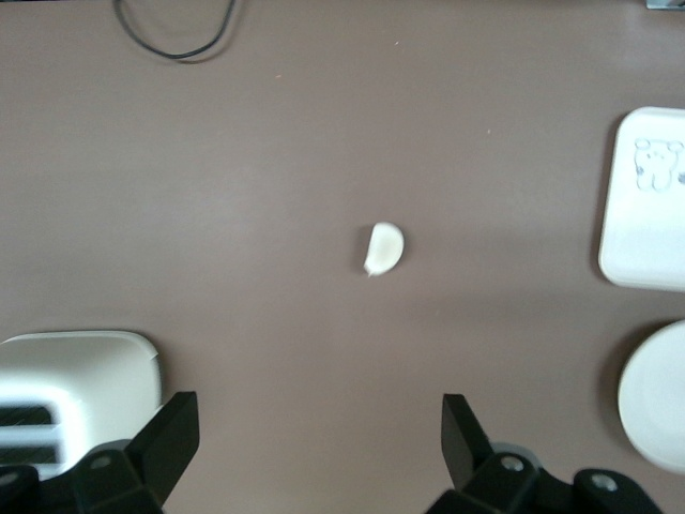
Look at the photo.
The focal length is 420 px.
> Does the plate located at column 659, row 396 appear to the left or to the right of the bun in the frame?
right
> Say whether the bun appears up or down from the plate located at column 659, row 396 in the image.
up
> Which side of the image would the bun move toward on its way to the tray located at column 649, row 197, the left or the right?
right
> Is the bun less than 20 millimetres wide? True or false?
false
